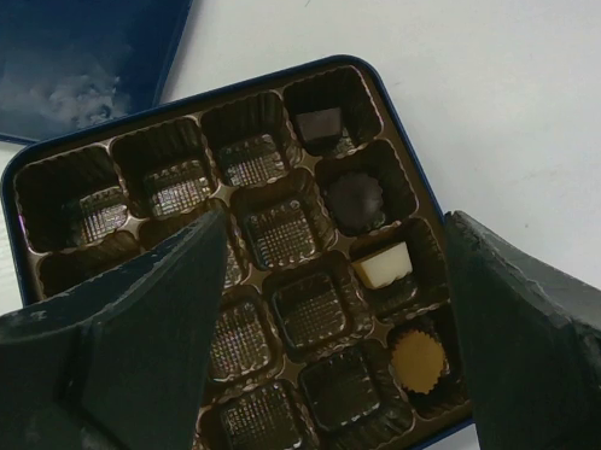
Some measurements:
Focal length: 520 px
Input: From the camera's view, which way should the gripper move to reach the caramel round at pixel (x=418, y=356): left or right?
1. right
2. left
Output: 1.
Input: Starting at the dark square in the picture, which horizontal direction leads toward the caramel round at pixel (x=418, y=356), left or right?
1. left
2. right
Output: 2.
